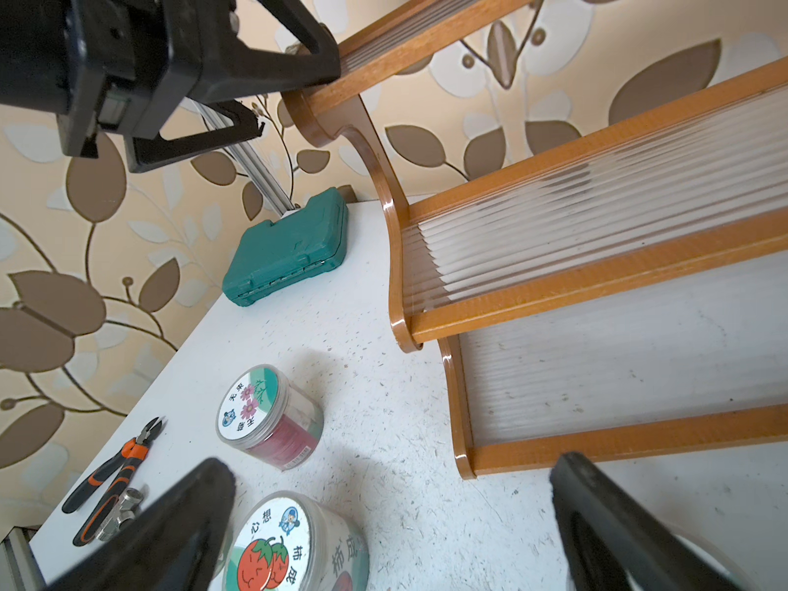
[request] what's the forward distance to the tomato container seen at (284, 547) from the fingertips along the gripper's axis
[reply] ~7.6 cm
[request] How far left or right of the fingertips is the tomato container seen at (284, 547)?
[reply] 7.6 cm to the left
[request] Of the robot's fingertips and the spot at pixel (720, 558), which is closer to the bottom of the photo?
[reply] the spot at pixel (720, 558)
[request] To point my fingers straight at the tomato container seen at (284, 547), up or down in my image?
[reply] down
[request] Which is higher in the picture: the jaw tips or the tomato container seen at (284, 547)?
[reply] the jaw tips
